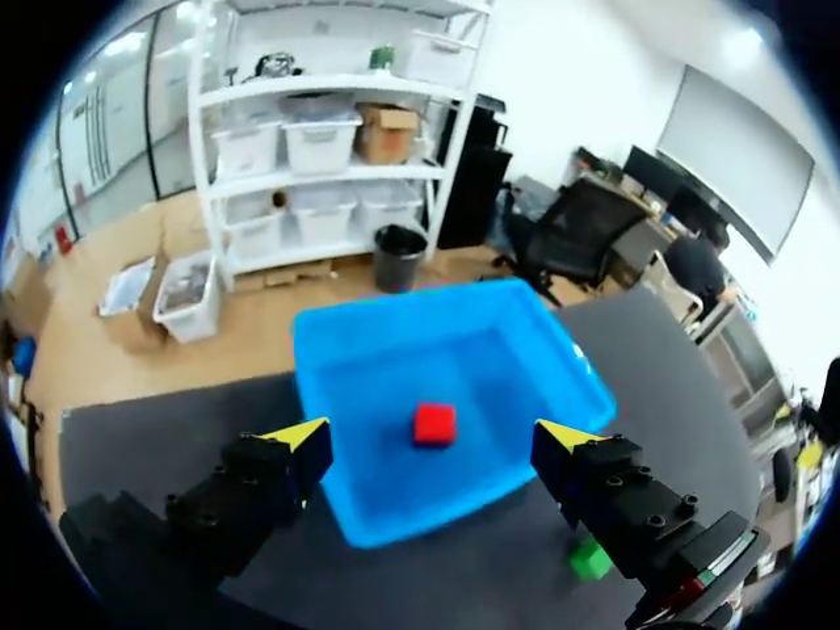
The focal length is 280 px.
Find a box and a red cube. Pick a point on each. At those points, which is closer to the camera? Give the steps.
Box: at (387, 509), depth ≈ 17.4 cm
Red cube: at (433, 423), depth ≈ 20.0 cm
Compare the depths: 17.4 < 20.0
Closer: box
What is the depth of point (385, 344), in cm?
25.3
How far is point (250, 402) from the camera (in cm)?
20.3
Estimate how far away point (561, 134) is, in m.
1.583
